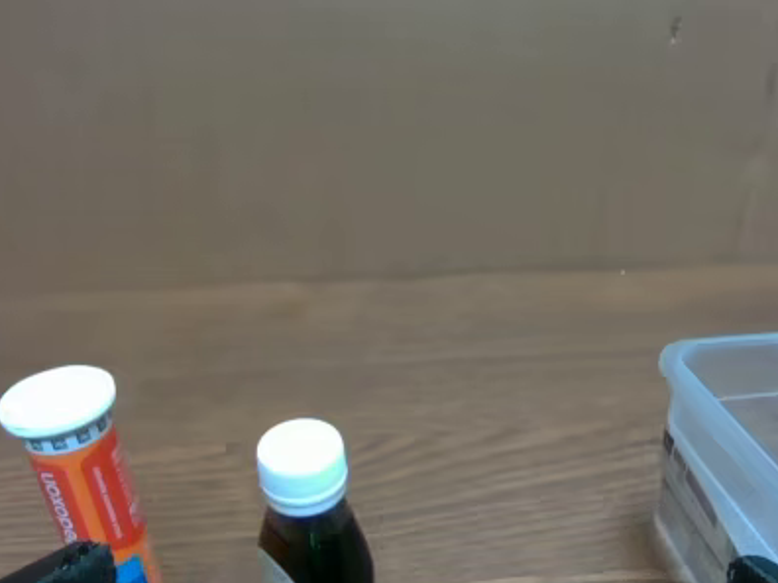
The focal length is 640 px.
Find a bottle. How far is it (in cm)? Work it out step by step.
Position in the image: (317, 570)
Opposite edges: (262, 566), (367, 551)
Size in the image = sqrt((367 - 262)^2 + (566 - 551)^2) = 106 px
Physical size: about 4.0 cm
Depth = focal length * physical size / size in the image = 640 * 4.0 / 106 = 24.2 cm
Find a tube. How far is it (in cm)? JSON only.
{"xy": [81, 521], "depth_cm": 20.6}
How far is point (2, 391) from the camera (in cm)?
45.0
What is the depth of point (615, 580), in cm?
30.3
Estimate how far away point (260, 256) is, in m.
0.597
